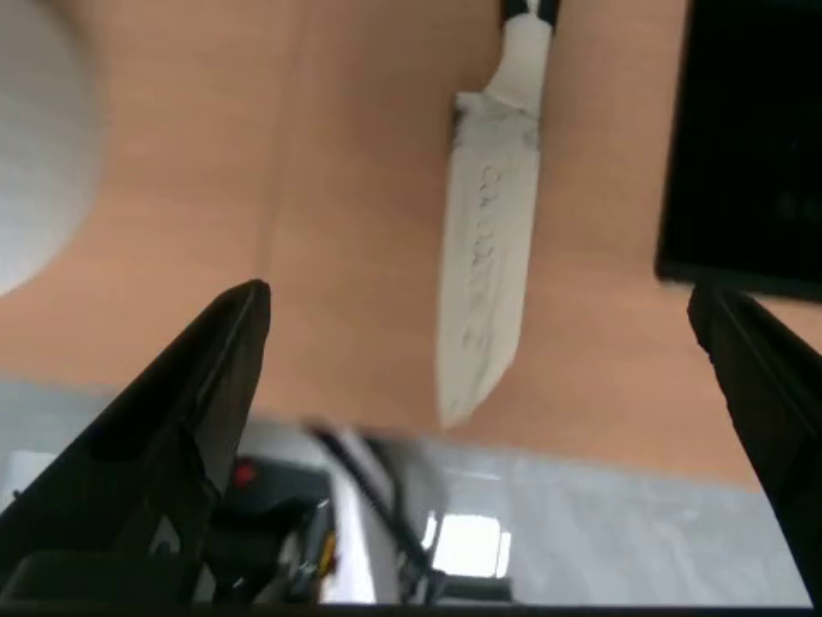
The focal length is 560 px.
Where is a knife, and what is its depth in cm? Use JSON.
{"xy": [497, 117], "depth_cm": 27.4}
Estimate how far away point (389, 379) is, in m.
0.278
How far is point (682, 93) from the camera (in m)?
0.284
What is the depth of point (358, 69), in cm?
29.0
